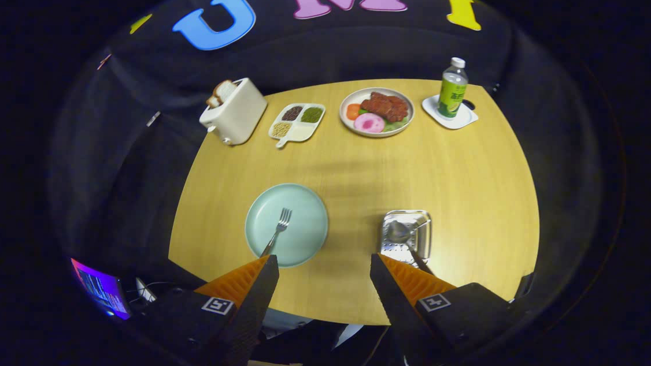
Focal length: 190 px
the point at (383, 54) depth from viewpoint ... 50.1 cm
the point at (322, 69) depth ... 59.6 cm
the point at (258, 268) vs the point at (242, 220) closest ... The point at (258, 268)
estimated depth of the point at (322, 173) ... 44.6 cm
the point at (262, 159) observed depth ... 52.1 cm
measured depth of the point at (209, 219) ... 47.3 cm
Euclidean the point at (209, 219)–the point at (383, 54) ... 85.0 cm
point-to-point distance the point at (262, 159)–the point at (258, 268) ... 45.2 cm
